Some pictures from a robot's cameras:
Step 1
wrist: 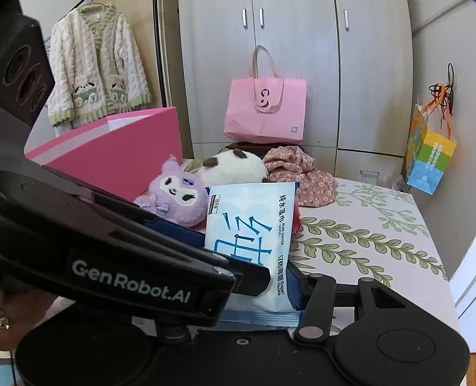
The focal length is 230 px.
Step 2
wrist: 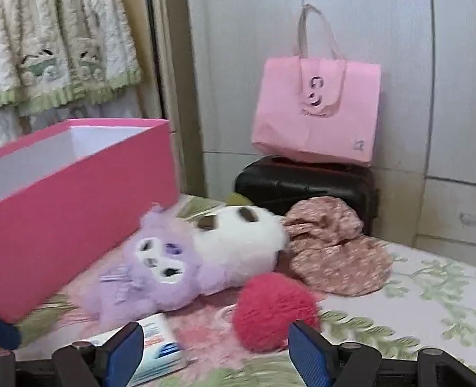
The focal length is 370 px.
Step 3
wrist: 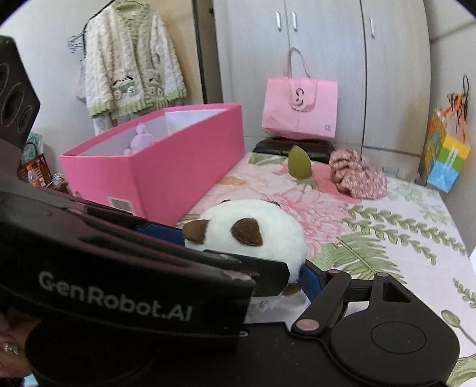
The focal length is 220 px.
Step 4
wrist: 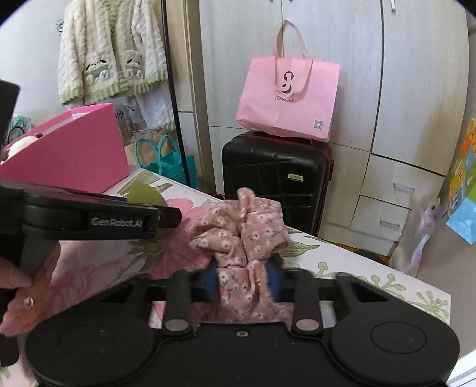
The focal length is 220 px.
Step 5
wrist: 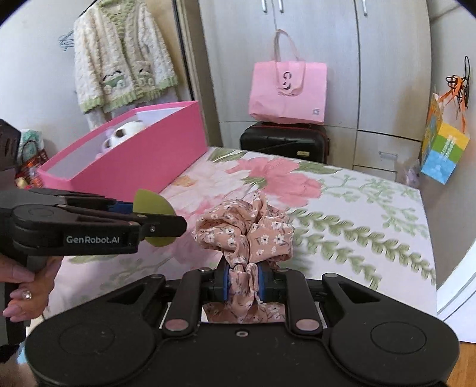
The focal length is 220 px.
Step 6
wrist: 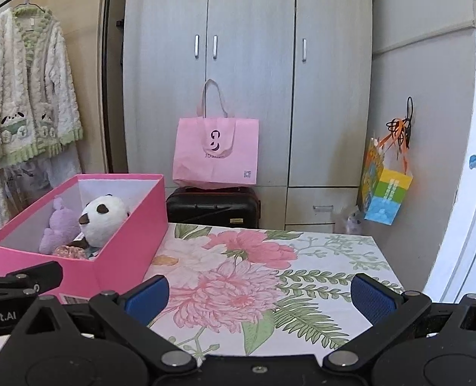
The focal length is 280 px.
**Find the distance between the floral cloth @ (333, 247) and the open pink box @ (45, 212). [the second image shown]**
254 mm

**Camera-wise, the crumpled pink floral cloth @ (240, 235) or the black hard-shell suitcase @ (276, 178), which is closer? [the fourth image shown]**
It looks like the crumpled pink floral cloth is nearer.

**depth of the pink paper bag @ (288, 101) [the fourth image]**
Around 622 mm.

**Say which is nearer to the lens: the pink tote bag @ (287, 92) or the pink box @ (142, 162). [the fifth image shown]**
The pink box, it seems.

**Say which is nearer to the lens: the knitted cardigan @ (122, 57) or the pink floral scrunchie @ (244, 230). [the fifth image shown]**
The pink floral scrunchie is closer.

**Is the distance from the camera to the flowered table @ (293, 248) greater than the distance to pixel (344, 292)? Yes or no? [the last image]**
Yes

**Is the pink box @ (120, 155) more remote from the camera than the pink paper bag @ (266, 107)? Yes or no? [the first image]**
No

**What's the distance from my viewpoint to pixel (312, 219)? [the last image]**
I'd estimate 1305 mm.

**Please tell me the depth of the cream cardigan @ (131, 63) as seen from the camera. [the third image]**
Maybe 797 mm.

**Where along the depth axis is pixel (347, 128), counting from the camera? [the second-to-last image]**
Looks like 891 mm.

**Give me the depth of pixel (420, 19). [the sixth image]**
657 mm.

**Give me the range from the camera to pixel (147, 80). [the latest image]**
1057 mm or so.

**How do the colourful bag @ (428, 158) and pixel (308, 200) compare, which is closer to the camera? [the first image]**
Looks like pixel (308, 200).

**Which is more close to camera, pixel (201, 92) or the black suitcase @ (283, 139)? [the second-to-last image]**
Going with the black suitcase @ (283, 139).

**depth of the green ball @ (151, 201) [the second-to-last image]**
185 mm, roughly.

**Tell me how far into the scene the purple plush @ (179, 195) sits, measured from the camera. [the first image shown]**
It's 240 mm away.

